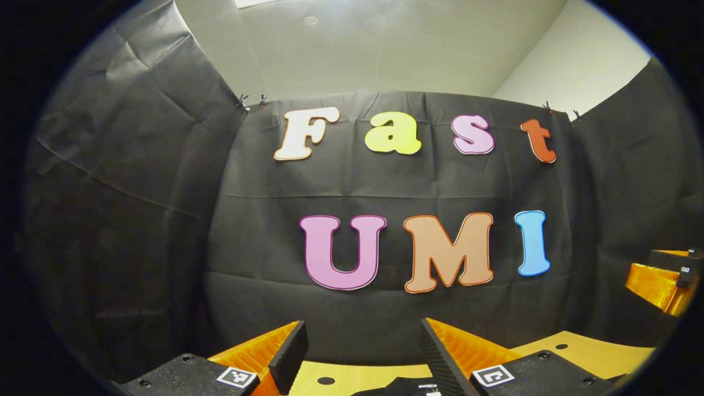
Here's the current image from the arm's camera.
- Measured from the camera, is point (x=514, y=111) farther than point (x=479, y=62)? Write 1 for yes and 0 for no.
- 0
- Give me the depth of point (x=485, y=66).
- Roughly 160 cm.
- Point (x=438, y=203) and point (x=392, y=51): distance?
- Roughly 178 cm.
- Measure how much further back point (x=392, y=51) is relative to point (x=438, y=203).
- Roughly 89 cm.
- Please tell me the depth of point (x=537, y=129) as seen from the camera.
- Roughly 73 cm.
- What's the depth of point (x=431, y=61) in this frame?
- Roughly 171 cm.
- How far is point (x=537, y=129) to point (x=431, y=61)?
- Roughly 148 cm.
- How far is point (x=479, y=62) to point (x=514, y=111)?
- Roughly 134 cm.
